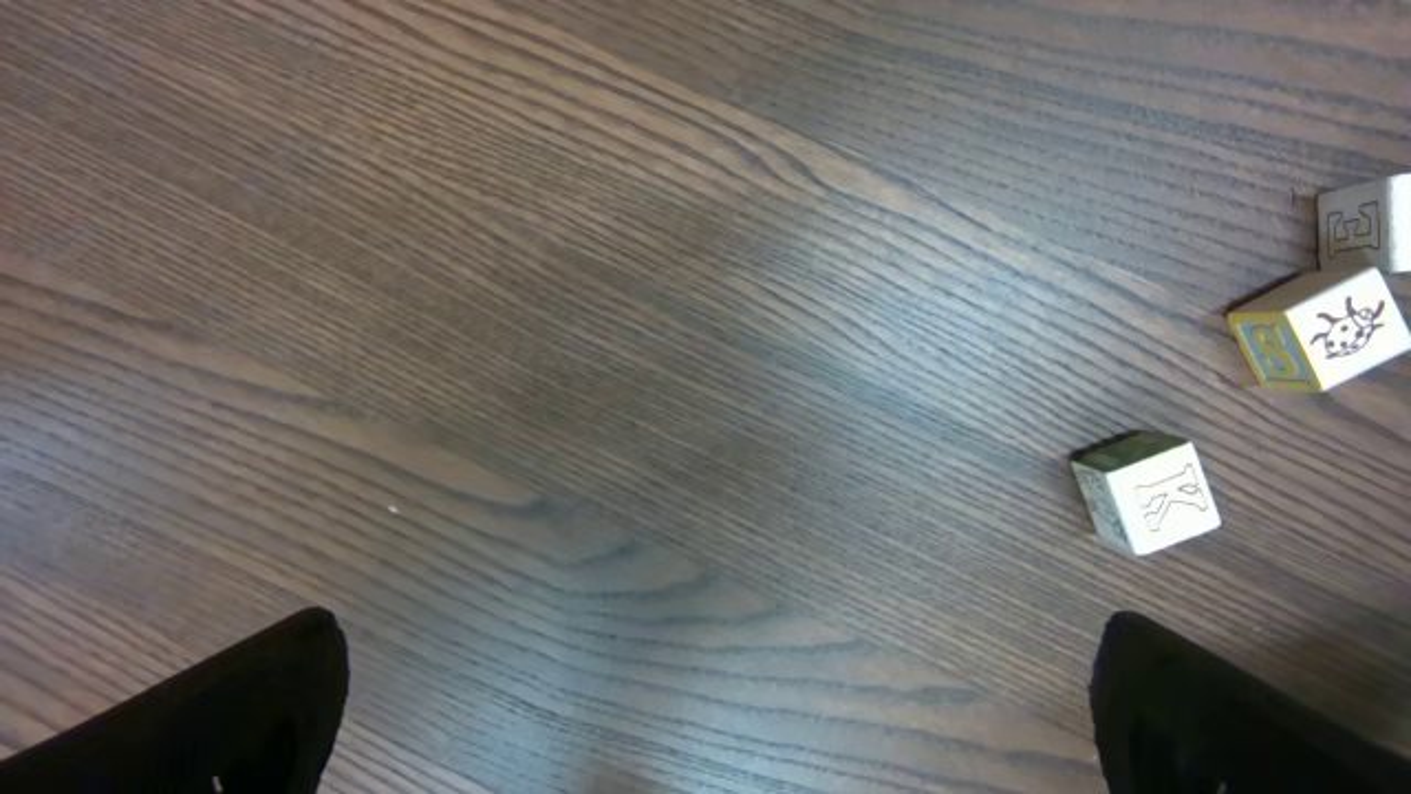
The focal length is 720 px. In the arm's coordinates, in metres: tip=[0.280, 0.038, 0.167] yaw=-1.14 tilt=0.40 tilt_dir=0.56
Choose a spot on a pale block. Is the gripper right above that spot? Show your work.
Pale block: pixel (1363, 210)
Where the gripper would land: (729, 461)
Gap right in the image ≈ 0.206 m
Gap up in the image ≈ 0.090 m
Image right, in the arm's axes = (cos(yaw), sin(yaw)) = (cos(-1.14), sin(-1.14)) = (0.418, -0.909)
Image up, in the arm's axes = (-sin(yaw), cos(yaw)) = (0.909, 0.418)
Move = gap right × image right + gap up × image up = 0.206 × (0.418, -0.909) + 0.090 × (0.909, 0.418) = (0.168, -0.150) m
Target = tip + move = (0.280, 0.038) + (0.168, -0.150) = (0.448, -0.112) m
Length of the move = √(0.168² + (-0.150)²) = 0.225 m
Lined up (within 0.02 m)? 0.225 ≥ 0.02, so no
